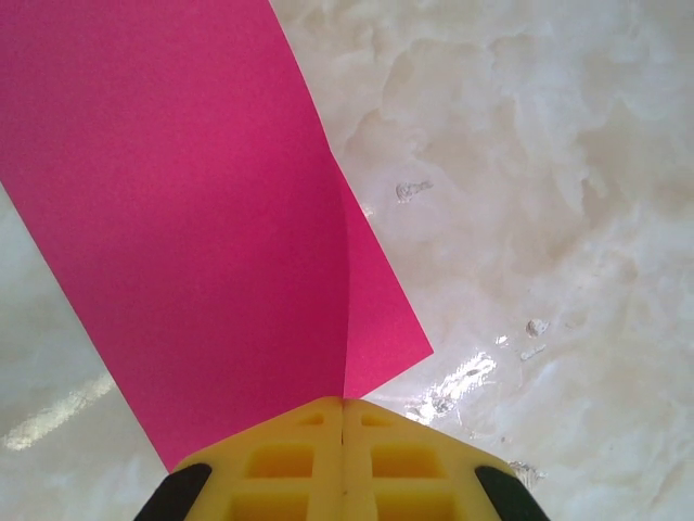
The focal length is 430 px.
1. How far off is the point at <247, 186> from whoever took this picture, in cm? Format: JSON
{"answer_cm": 14.2}
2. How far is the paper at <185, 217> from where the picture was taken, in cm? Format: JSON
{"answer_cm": 13.8}
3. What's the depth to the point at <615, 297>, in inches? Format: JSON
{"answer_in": 6.7}
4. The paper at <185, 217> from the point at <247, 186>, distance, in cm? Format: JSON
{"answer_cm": 2.2}
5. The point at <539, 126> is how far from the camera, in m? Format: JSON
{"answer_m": 0.165}
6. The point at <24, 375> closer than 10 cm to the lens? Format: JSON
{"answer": false}
